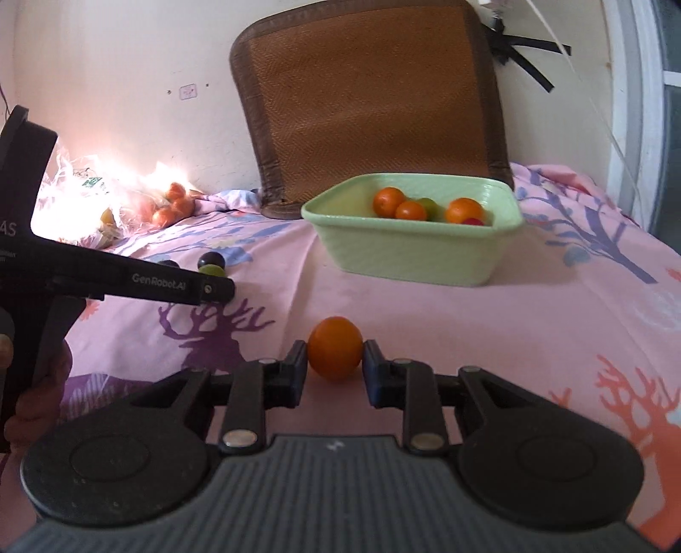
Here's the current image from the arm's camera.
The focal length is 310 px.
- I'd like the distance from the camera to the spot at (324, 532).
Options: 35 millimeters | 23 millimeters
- 35 millimeters
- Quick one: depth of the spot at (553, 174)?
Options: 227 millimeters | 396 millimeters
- 396 millimeters
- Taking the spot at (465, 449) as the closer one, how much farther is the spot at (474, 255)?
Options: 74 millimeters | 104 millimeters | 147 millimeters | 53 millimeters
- 147 millimeters
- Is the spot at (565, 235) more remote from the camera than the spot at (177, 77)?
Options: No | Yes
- No
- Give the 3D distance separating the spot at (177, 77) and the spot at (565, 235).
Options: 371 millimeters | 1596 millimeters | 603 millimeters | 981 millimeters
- 603 millimeters
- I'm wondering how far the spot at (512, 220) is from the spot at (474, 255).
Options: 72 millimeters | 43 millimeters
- 43 millimeters
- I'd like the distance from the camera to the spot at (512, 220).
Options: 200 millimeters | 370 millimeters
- 200 millimeters
